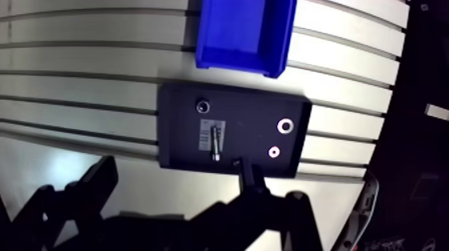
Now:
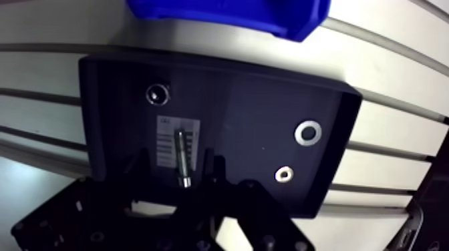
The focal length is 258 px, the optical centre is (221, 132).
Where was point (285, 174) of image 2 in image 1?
[274, 151]
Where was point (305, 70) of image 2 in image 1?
[282, 91]
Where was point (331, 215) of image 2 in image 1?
[307, 179]
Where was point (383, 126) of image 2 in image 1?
[333, 120]
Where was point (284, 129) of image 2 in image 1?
[272, 124]
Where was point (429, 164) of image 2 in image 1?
[374, 145]
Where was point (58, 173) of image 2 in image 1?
[127, 160]
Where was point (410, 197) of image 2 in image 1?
[365, 169]
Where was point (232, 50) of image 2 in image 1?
[242, 82]
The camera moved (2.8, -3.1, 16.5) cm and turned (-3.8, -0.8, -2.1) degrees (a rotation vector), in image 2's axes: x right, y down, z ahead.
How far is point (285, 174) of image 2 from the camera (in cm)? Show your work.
Same point in image 1: (274, 151)
Lens distortion: small
With the camera's turn undone = (274, 151) rotated by (3.8, 0.8, 2.1) degrees = (277, 136)
Parallax in y = 136 - 174 = -38 px
Pixels from centre = 136 - 132 = 4 px
Depth = (focal length × move down - pixels from centre × move ahead) / parallax = (258 × (-3.1) - 4 × 16.5) / (-38) = (-799.8 - 66) / (-38) = -865.8 / (-38) = 22.8 cm
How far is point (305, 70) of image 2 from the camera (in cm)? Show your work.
Same point in image 1: (282, 91)
Lens distortion: too large to triangulate
Estimated depth ≈ 18.9 cm
